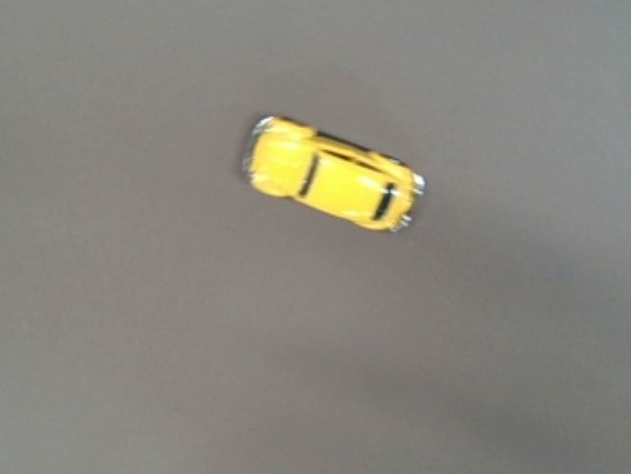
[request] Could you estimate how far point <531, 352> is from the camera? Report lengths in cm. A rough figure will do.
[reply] 51 cm
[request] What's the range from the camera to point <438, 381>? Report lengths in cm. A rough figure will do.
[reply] 52 cm
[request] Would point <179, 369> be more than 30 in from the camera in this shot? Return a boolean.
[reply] False
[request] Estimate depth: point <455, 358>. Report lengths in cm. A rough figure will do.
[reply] 51 cm
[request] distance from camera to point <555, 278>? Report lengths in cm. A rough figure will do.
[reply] 49 cm
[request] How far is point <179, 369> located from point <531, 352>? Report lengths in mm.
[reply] 255 mm
